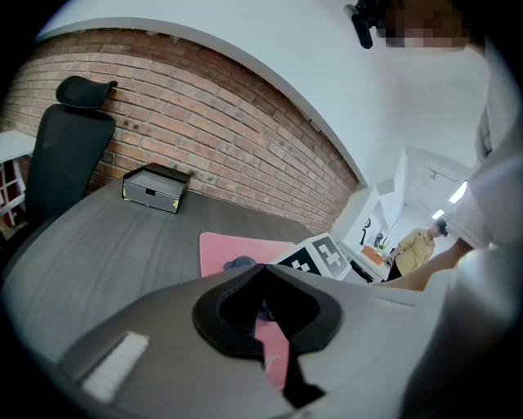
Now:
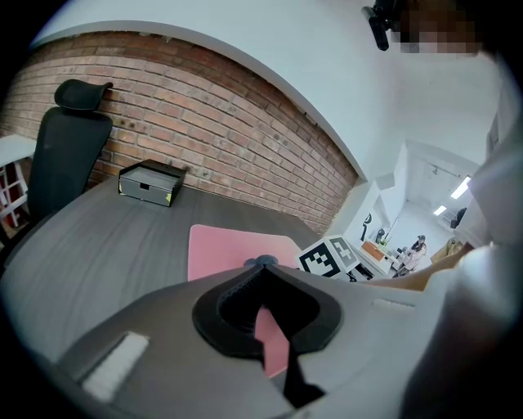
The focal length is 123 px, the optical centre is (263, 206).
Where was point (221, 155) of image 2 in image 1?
[227, 160]
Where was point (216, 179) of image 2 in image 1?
[221, 184]
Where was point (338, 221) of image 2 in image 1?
[339, 226]
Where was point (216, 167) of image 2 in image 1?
[221, 172]
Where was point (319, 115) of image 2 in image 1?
[323, 122]
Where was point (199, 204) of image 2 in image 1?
[206, 211]
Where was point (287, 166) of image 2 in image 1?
[291, 172]
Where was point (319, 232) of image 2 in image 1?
hidden
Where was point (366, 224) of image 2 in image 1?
[365, 229]
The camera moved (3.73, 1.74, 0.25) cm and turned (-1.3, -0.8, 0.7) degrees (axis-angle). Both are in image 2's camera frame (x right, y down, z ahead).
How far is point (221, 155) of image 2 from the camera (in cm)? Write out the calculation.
Same point in image 1: (227, 160)
Lens distortion: small
With the camera's turn undone = (227, 160) rotated by (1.3, 0.8, -0.7) degrees = (228, 157)
Parallax in x = 228 - 221 = 7 px, too small to triangulate
Depth by eye ≈ 59.5 cm
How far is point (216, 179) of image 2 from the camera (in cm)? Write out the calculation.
Same point in image 1: (221, 184)
Lens distortion: small
With the camera's turn undone = (221, 184) rotated by (1.3, 0.8, -0.7) degrees = (222, 182)
Parallax in x = 222 - 216 = 6 px, too small to triangulate
Depth by eye ≈ 64.0 cm
